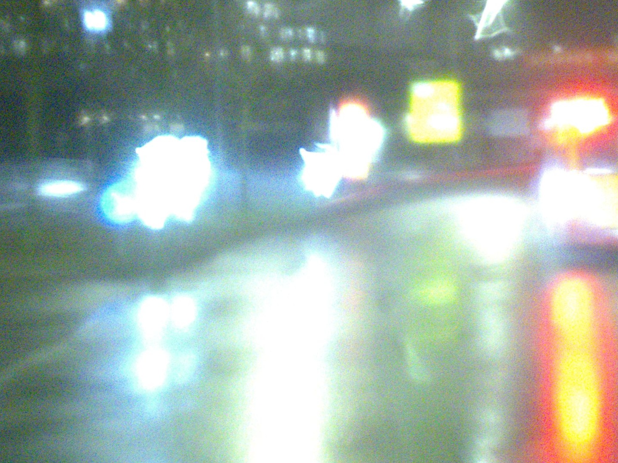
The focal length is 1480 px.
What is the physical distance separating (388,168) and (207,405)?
67213 millimetres

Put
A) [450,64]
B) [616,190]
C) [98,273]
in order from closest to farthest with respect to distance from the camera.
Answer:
1. [98,273]
2. [616,190]
3. [450,64]

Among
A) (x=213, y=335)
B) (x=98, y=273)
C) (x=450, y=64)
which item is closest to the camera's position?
(x=213, y=335)

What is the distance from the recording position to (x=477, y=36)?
249 ft

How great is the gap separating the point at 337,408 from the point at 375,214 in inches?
2646

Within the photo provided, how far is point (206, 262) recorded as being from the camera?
982 inches

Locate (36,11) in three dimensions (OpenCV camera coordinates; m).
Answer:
(-4.66, -3.74, 25.25)

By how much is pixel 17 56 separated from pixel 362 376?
585 inches

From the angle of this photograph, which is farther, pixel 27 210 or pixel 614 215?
pixel 614 215

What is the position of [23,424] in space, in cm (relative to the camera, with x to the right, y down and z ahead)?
(-176, 118, 914)

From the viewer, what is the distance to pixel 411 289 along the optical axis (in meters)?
77.2

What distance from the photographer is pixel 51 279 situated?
24.7 m

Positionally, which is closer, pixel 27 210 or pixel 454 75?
pixel 27 210

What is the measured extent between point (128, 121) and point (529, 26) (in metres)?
53.5

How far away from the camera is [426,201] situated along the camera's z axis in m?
76.9

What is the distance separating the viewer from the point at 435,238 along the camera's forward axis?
252 feet

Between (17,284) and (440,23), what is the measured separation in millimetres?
55588

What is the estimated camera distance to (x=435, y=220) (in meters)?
76.9

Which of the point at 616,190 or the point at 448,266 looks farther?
the point at 448,266

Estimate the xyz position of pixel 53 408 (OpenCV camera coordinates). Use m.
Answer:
(-1.69, 1.17, 9.80)

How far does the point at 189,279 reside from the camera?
24.9m

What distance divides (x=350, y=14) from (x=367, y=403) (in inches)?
2651

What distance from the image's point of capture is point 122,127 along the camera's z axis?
24.8 metres
